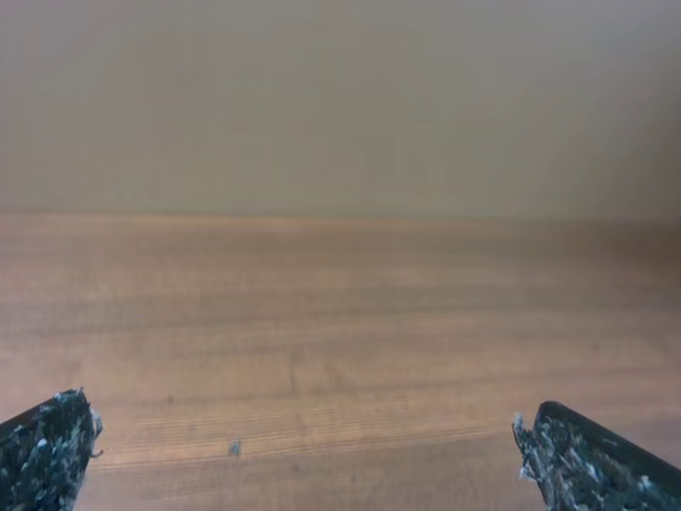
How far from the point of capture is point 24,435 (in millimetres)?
71

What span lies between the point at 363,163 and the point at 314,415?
386mm

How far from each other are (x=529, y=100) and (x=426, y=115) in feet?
0.49

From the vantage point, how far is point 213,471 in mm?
278

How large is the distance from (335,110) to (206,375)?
0.38 meters

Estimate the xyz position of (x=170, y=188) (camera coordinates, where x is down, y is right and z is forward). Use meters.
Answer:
(-0.087, -0.219, 0.582)

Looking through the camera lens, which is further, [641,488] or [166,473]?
[166,473]

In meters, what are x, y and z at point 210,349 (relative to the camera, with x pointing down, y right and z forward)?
(0.078, -0.108, 0.376)

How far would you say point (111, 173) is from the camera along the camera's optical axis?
0.56 meters

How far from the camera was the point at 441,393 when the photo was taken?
0.37 meters

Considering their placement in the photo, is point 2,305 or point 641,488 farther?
point 2,305

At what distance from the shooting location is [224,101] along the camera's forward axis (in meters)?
0.55

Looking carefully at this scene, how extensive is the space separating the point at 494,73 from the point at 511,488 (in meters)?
0.51

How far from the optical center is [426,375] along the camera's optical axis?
0.38 meters

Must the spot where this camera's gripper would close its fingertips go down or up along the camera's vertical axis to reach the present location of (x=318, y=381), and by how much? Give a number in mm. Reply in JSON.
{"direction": "down", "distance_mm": 65}

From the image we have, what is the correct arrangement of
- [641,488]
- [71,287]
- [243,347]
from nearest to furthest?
[641,488]
[243,347]
[71,287]

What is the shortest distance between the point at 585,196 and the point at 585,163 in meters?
0.06

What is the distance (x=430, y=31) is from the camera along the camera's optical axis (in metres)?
0.57

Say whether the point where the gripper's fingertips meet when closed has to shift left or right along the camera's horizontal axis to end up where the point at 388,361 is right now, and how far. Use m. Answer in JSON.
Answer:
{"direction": "right", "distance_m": 0.045}

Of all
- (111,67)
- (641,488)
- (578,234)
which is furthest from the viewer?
(578,234)

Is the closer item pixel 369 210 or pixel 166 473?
pixel 166 473

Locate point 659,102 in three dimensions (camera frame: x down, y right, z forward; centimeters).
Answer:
(-22.4, 46.6, 69.1)

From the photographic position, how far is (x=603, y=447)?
7.6 cm

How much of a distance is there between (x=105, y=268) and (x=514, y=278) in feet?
1.50

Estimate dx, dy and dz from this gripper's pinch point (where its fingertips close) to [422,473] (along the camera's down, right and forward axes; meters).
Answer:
(0.107, 0.058, 0.204)

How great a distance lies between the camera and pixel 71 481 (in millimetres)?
85

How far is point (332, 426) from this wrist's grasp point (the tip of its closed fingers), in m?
0.24
